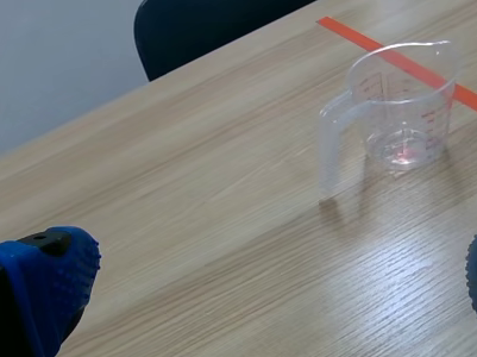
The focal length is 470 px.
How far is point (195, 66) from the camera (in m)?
0.696
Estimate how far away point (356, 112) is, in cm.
38.3
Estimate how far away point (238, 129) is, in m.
0.552
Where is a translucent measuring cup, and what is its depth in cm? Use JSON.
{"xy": [426, 69], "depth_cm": 41.1}
